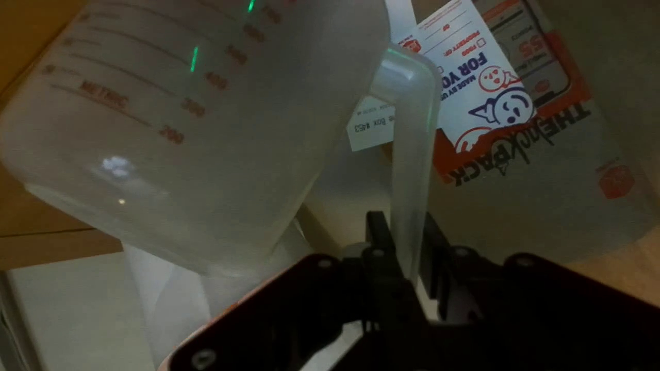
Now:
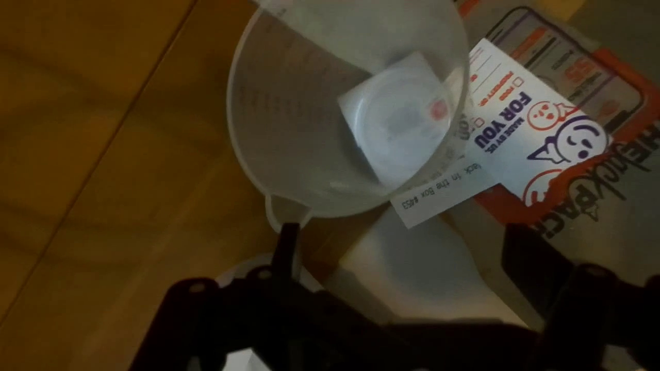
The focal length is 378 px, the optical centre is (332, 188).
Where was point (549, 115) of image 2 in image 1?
[496, 80]
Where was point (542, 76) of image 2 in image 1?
[501, 43]
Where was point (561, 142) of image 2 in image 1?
[498, 106]
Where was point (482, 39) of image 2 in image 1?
out of view
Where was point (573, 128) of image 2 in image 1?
[511, 95]
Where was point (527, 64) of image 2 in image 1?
[493, 28]
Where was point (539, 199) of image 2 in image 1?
[467, 148]
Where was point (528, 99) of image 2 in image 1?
[484, 60]
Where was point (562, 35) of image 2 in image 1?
[528, 10]
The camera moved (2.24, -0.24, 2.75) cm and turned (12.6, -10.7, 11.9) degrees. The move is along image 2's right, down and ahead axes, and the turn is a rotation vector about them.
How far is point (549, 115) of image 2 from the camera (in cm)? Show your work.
Match in image 1: (496, 80)
Lens distortion: small
Corrected for the turn = (496, 80) rotated by (-12.6, 10.7, -11.9) degrees = (557, 119)
Shift in x = 557 - 549 = 8 px, too small to triangulate
Estimated depth ≈ 27.1 cm
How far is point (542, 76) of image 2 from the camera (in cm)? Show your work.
Match in image 1: (501, 43)
Lens distortion: small
Corrected for the turn = (501, 43) rotated by (-12.6, 10.7, -11.9) degrees = (551, 84)
Shift in x = 551 - 542 = 9 px, too small to triangulate
Estimated depth ≈ 27.2 cm
